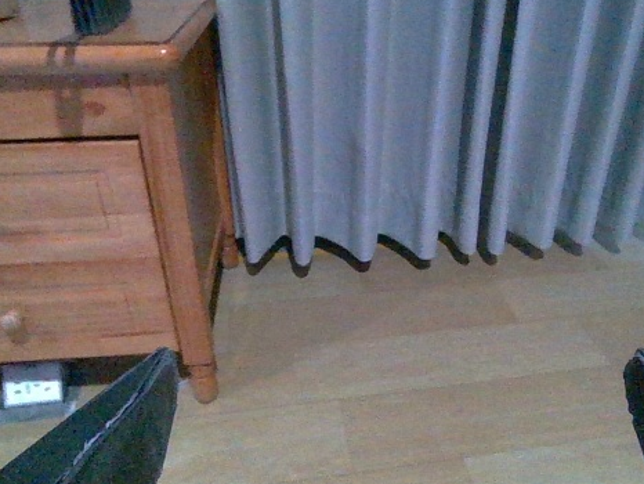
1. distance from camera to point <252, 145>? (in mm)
About 922 mm.
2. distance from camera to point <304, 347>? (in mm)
About 967 mm.
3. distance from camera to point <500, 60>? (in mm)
About 868 mm.
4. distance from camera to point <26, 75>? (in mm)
About 553 mm.
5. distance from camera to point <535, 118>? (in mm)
About 916 mm.
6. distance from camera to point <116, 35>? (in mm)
About 594 mm.
